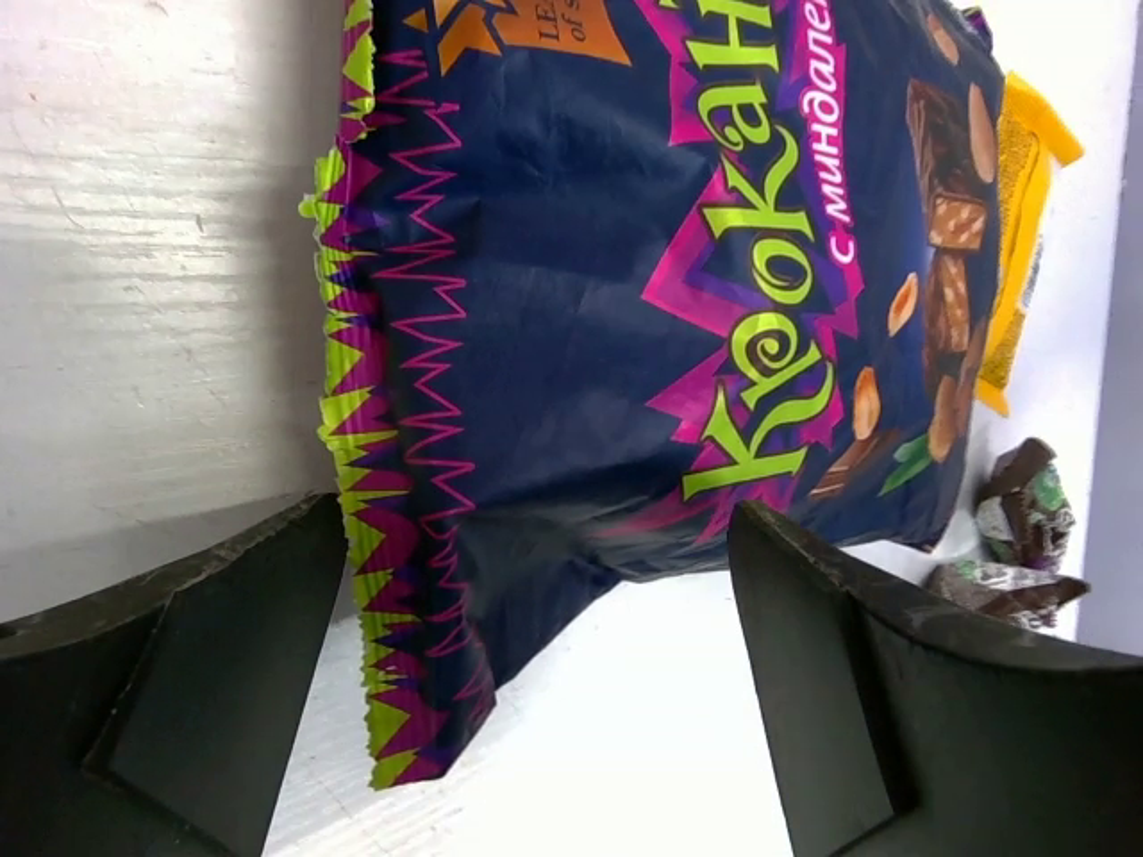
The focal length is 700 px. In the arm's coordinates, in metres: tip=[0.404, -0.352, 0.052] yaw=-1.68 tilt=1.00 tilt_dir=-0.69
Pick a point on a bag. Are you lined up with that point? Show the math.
Bag: pixel (656, 259)
Spot straight below the gripper: (532, 514)
Offset right in the picture ≈ 0.011 m
Offset up in the picture ≈ 0.052 m
Picture right, in the arm's axes = (cos(yaw), sin(yaw)) = (cos(-1.68), sin(-1.68)) = (-0.109, -0.994)
Picture up, in the arm's axes = (-sin(yaw), cos(yaw)) = (0.994, -0.109)
Move = offset right * picture right + offset up * picture up = 0.011 * (-0.109, -0.994) + 0.052 * (0.994, -0.109) = (0.050, -0.017) m
Goal = tip + move = (0.404, -0.352) + (0.050, -0.017) = (0.454, -0.369) m
Distance to move = sqrt(0.050^2 + (-0.017)^2) = 0.053 m
Lined up (within 0.02 m)? 0.053 >= 0.02, so no
